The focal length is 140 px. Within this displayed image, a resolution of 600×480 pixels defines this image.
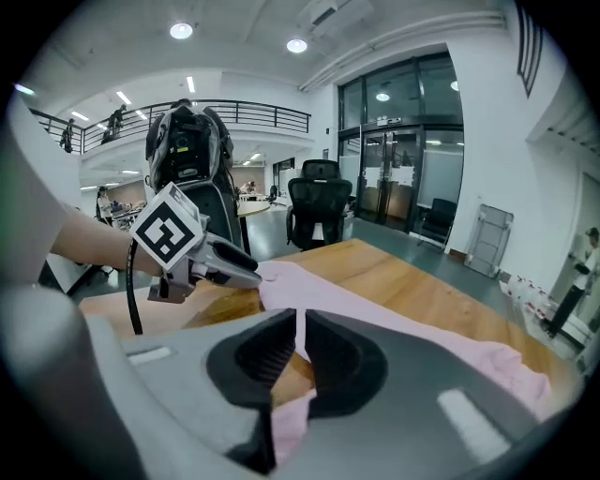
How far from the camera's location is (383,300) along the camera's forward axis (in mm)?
262

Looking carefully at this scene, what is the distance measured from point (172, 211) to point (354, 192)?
15.112 feet

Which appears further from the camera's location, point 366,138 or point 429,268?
point 366,138

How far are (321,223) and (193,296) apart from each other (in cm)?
109.5

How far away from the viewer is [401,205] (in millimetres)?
2987

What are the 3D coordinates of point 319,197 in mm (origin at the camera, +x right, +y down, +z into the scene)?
(148, -345, 1103)

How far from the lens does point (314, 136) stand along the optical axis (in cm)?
451.5

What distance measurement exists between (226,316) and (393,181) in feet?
13.268

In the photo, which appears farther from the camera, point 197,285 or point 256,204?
point 256,204

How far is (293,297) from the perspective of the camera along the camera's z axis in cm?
25.9

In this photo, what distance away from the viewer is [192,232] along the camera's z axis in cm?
13.6

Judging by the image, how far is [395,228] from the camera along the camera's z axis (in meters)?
3.269

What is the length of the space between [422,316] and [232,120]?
215.39 inches

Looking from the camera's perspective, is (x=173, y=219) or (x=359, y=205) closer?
(x=173, y=219)

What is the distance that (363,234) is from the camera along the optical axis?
2964 mm

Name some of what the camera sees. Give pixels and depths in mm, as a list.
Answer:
- pink cloth [384,315]: 212 mm

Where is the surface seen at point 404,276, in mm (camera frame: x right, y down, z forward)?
(287, 99, 335)

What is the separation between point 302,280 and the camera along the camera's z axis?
0.998ft
